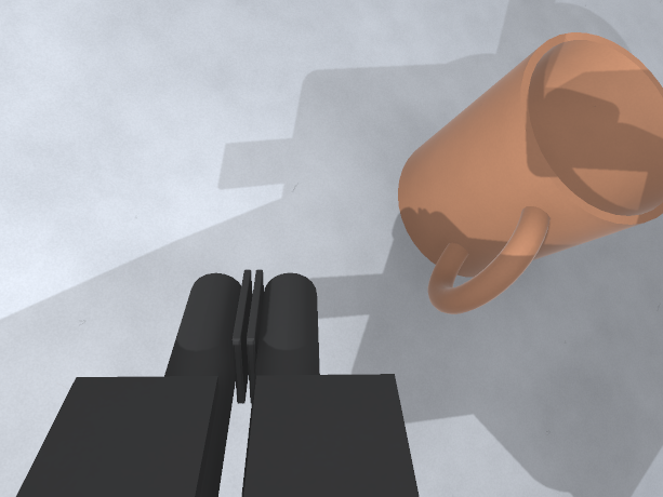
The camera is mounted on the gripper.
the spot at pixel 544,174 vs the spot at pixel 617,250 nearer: The spot at pixel 544,174
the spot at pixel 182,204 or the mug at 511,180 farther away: The spot at pixel 182,204
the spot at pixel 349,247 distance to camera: 25.5 centimeters
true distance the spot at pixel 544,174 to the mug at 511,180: 1.5 centimeters
